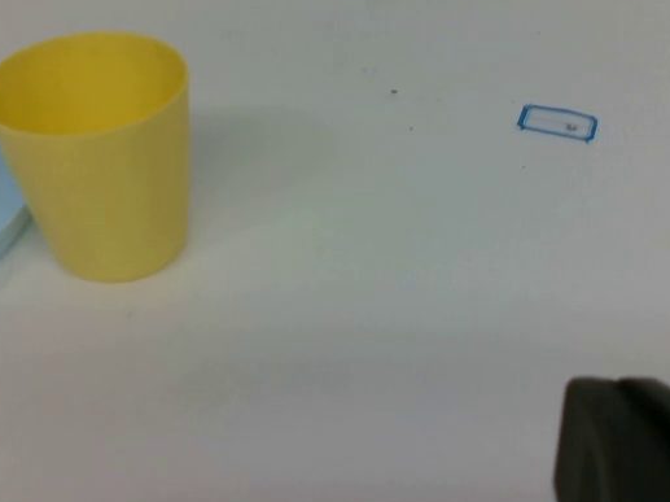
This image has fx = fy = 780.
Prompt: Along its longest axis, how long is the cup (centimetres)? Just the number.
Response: 10.1

